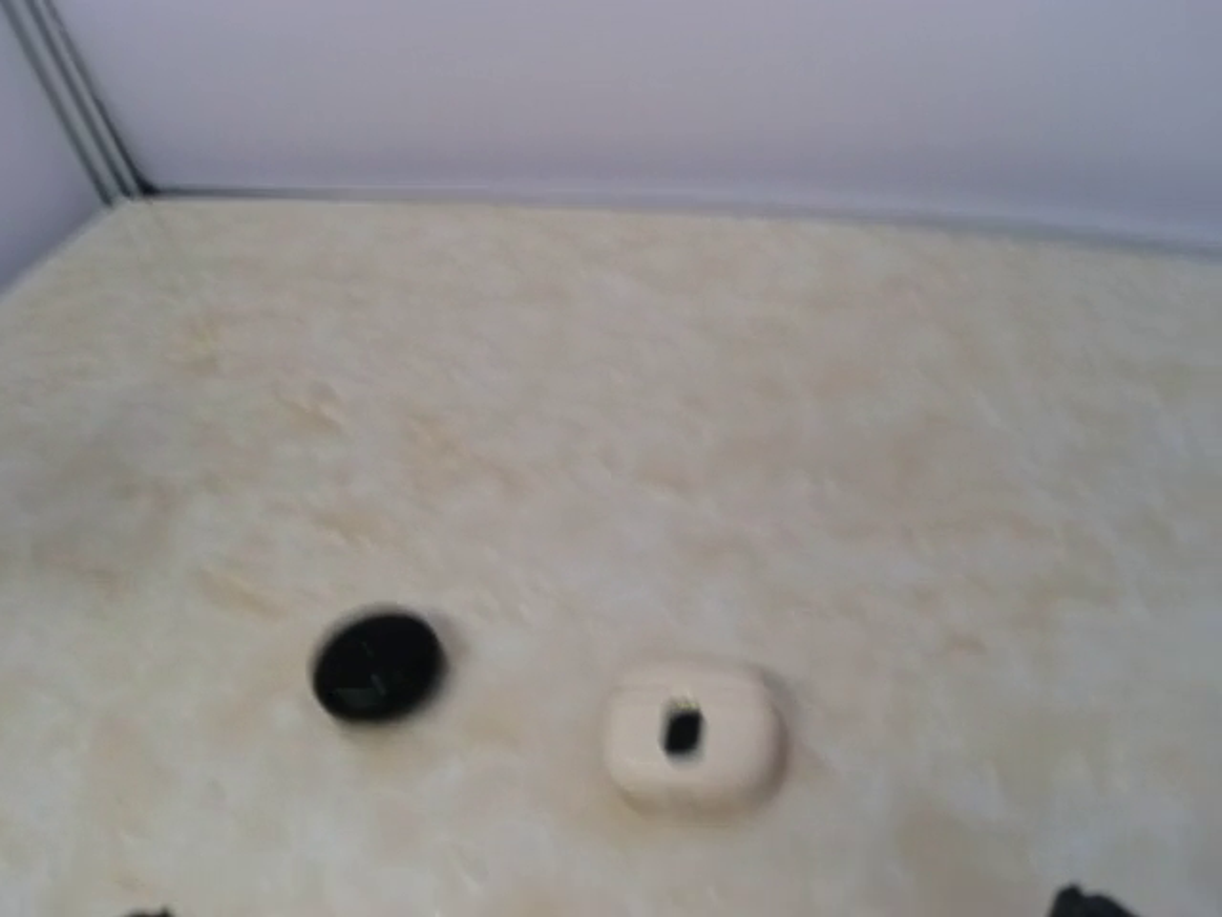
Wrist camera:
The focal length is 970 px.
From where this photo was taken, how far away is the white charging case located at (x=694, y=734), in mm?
Approximately 287 mm.

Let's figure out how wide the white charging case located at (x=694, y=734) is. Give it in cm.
Close to 6 cm.

